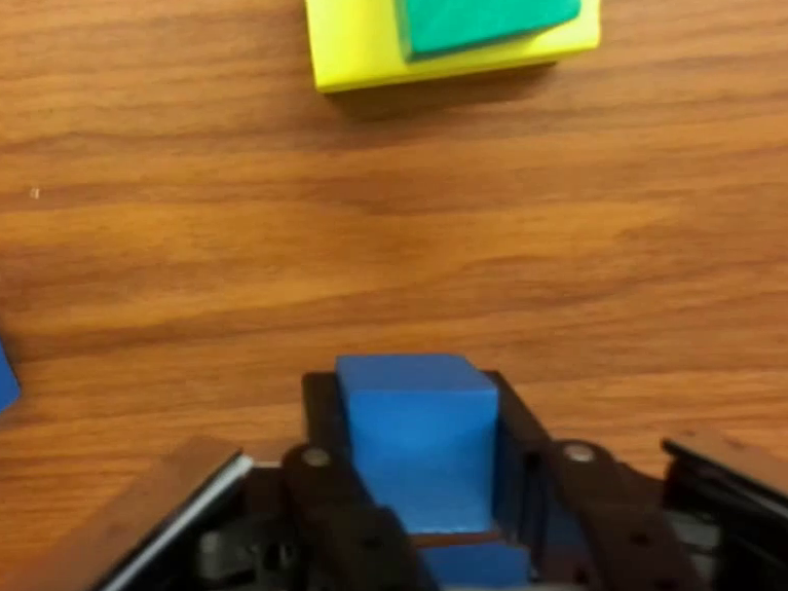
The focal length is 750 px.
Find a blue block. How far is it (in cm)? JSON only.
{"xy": [419, 397], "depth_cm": 14.9}
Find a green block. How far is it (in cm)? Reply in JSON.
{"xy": [464, 8], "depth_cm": 13.5}
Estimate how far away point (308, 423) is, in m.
0.14
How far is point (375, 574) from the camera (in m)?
0.09
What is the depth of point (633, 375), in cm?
20.7
